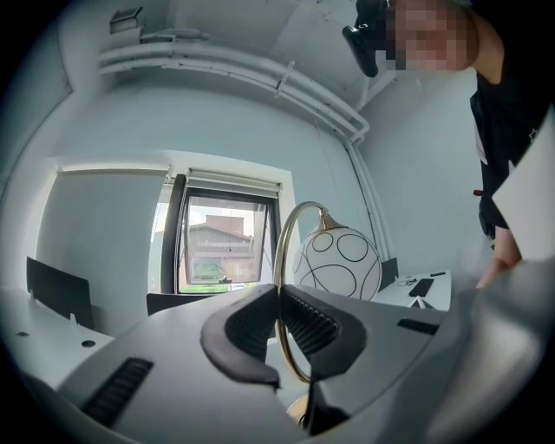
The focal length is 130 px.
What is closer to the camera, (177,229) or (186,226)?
(177,229)

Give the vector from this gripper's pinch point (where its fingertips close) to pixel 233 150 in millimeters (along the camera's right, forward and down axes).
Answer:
(-294, 654, -513)

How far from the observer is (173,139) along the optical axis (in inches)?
23.50

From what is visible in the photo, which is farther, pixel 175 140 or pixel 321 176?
pixel 321 176

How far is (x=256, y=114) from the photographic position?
0.97 metres

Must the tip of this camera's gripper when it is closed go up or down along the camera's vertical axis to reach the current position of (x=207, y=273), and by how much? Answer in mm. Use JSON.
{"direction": "down", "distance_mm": 353}

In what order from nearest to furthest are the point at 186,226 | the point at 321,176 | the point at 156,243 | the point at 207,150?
the point at 156,243 → the point at 207,150 → the point at 186,226 → the point at 321,176

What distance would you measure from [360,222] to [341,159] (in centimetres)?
76.0

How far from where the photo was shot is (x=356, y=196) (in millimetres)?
1284

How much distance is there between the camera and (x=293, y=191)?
2.900 ft

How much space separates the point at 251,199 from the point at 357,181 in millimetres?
1283

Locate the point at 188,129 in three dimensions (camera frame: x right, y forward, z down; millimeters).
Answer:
(-591, 661, -608)

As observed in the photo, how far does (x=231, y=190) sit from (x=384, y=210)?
5.390 ft

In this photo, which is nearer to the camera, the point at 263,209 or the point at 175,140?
the point at 175,140

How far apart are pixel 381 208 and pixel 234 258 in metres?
1.65

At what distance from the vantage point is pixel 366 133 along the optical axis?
4.618 ft

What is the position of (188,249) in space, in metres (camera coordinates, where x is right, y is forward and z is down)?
(-0.681, 0.875, 0.215)

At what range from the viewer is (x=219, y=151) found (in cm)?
71.9

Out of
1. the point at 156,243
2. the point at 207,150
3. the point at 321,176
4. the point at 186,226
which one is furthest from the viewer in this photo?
the point at 321,176

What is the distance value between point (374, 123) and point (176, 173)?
227.9cm

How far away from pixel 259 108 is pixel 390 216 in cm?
180.1

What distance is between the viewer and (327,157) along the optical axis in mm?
1233

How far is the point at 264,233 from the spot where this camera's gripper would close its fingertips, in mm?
1033

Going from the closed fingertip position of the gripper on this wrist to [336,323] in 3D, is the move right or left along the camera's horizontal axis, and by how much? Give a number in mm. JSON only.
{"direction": "right", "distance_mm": 21}

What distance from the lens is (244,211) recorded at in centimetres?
108.9

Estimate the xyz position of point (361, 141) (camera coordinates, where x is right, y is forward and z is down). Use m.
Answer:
(1.146, 1.461, -1.097)

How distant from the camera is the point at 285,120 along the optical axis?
3.709ft
